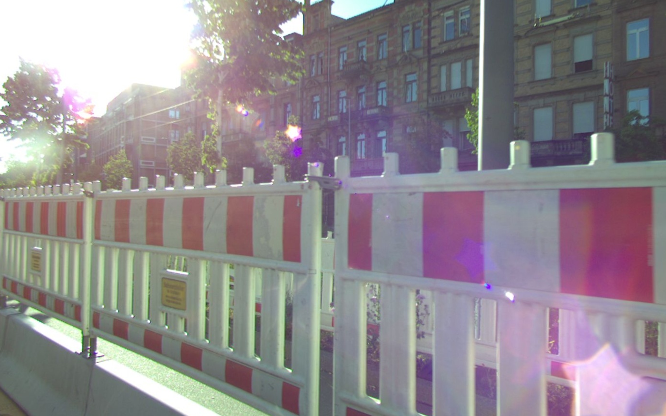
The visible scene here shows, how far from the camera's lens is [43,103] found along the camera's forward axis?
47.2 feet

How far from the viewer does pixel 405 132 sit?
30054mm

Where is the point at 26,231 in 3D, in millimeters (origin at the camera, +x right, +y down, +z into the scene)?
(-2626, 192, 4308)

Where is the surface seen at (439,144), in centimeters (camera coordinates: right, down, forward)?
(756, -432, 3322)

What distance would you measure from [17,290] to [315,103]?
117 feet

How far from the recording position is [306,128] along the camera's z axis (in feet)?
143

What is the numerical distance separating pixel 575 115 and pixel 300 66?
29407 millimetres

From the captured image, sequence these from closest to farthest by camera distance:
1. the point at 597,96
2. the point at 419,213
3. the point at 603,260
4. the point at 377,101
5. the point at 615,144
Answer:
the point at 603,260 → the point at 615,144 → the point at 597,96 → the point at 419,213 → the point at 377,101

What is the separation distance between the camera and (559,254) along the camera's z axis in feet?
37.9

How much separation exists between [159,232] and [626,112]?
2662 cm

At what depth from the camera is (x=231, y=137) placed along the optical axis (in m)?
50.6

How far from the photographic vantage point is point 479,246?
1338 centimetres

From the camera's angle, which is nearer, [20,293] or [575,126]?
[20,293]

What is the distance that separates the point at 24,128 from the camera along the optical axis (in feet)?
48.2

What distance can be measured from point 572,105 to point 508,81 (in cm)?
2657

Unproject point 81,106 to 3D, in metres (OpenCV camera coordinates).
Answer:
(-7.71, -3.06, 15.22)

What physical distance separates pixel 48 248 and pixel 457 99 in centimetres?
2614

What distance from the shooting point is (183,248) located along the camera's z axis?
7108mm

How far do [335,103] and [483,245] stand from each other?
98.0 feet

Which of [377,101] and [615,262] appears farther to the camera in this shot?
[377,101]

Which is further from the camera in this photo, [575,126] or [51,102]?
[575,126]

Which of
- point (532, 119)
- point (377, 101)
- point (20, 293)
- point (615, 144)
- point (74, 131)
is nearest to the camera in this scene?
point (20, 293)

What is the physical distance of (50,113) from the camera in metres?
14.2
